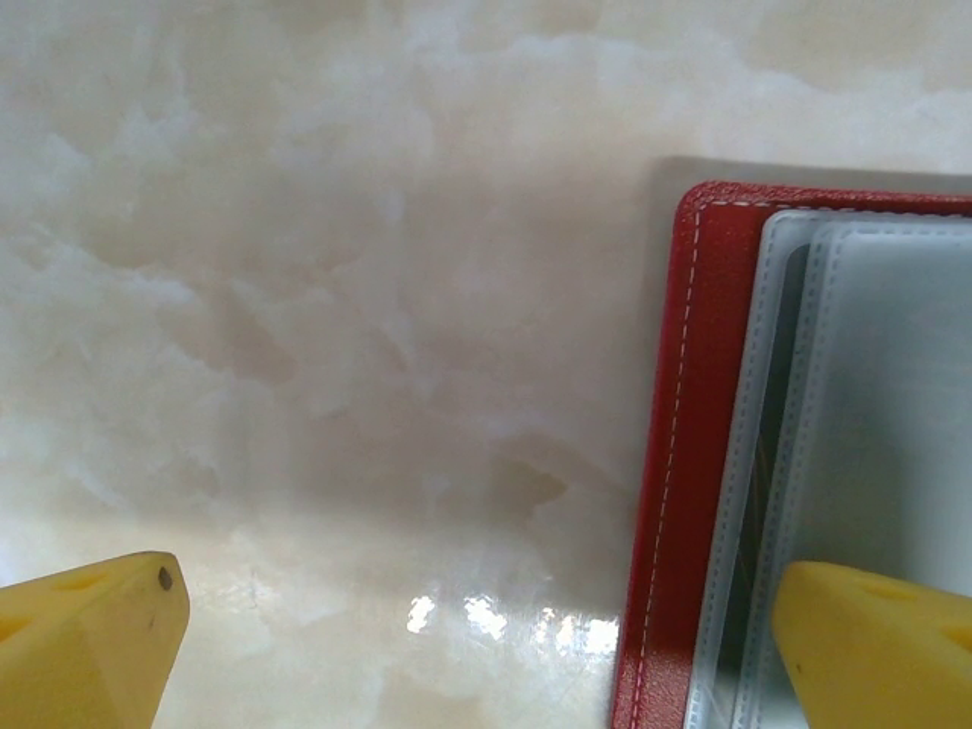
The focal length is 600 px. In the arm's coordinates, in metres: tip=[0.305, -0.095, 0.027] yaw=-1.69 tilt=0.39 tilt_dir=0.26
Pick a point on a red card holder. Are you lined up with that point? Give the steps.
Red card holder: pixel (720, 216)
Spot straight below the gripper: (495, 545)
Offset right in the picture ≈ 0.035 m
Offset up in the picture ≈ 0.058 m
Picture right, in the arm's axes = (cos(yaw), sin(yaw)) = (cos(-1.69), sin(-1.69)) = (-0.119, -0.993)
Picture up, in the arm's axes = (-sin(yaw), cos(yaw)) = (0.993, -0.119)
Move = offset right × picture right + offset up × picture up = 0.035 × (-0.119, -0.993) + 0.058 × (0.993, -0.119) = (0.053, -0.042) m
New position = tip + move = (0.305, -0.095) + (0.053, -0.042) = (0.358, -0.137) m
Length of the move = √(0.053² + (-0.042)²) = 0.068 m
Lined up (within 0.02 m)? 0.068 ≥ 0.02, so no
